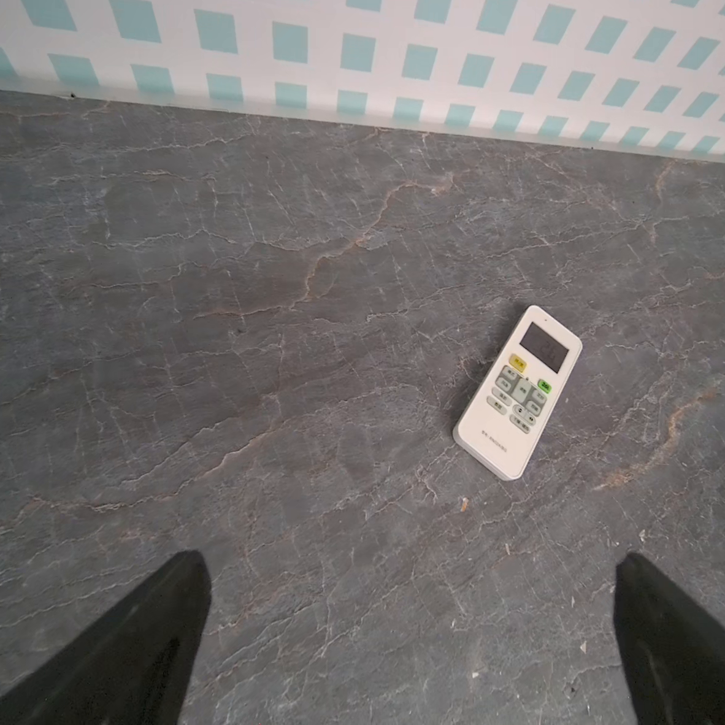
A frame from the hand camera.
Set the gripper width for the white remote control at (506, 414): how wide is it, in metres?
0.056 m
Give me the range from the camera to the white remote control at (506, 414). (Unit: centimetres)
30.0 cm
